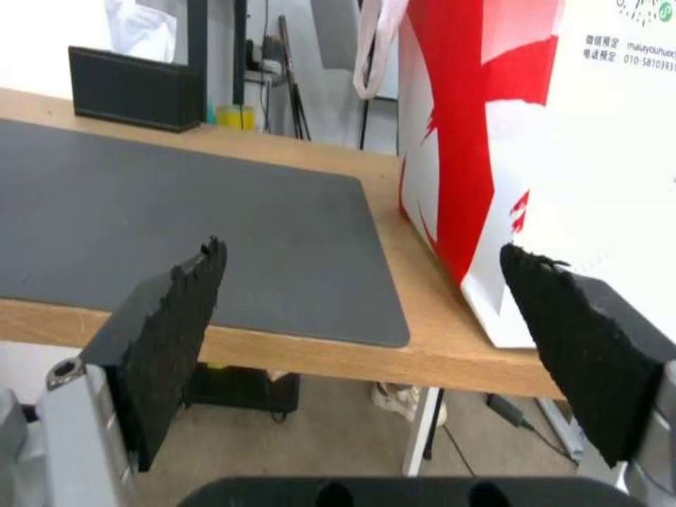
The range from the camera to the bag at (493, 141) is 242 mm.
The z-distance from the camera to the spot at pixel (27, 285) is 254 mm.
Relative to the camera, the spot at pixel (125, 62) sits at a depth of 628 mm.
